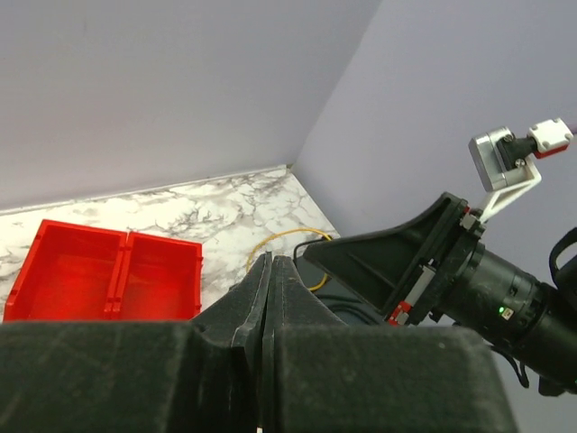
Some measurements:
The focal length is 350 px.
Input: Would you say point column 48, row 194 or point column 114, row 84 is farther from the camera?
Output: point column 48, row 194
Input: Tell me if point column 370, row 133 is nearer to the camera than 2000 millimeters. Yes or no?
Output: yes
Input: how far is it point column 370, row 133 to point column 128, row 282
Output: 591 millimeters
